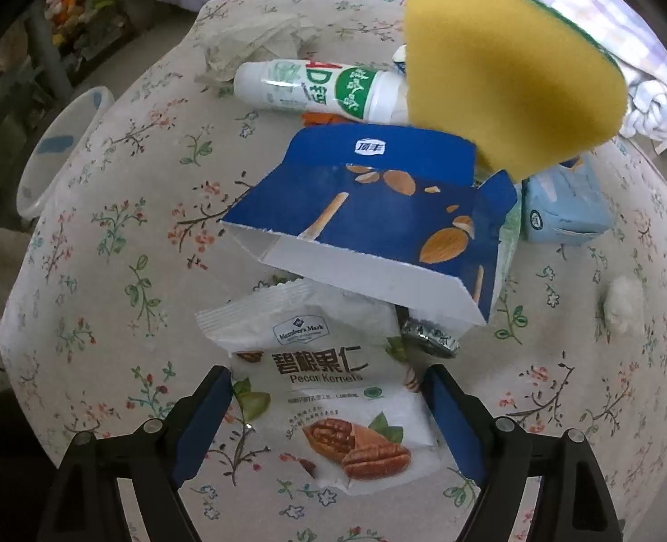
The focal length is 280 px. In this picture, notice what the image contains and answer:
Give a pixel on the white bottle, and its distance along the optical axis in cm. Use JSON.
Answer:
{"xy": [314, 90], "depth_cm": 11.9}

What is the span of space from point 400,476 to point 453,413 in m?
0.04

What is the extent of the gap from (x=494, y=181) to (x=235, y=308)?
0.381 ft

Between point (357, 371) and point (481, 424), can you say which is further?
point (357, 371)

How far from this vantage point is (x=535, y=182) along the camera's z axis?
4.26 inches

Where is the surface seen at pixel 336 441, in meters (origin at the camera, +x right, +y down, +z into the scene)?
(0.001, 0.063, 0.090)

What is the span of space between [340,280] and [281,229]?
26 mm

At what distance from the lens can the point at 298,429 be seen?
0.307 feet

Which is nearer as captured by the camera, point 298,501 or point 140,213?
point 298,501

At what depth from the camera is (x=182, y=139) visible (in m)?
0.15

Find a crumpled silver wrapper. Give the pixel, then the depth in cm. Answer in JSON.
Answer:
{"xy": [431, 336], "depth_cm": 9.5}

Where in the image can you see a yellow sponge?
(508, 76)

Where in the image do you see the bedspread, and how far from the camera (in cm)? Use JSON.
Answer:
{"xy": [115, 230], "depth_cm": 13.5}

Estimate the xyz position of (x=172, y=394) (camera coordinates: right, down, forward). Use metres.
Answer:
(-0.081, 0.060, 0.112)

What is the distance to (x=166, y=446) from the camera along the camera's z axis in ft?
0.18

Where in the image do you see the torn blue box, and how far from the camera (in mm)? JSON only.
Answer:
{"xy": [372, 212], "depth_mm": 89}

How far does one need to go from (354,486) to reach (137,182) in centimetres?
20.5

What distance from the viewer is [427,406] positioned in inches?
3.76

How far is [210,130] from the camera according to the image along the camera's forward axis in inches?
5.92

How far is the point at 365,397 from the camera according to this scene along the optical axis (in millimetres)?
95

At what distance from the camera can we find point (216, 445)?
106mm

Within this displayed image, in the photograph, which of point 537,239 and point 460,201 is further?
point 537,239
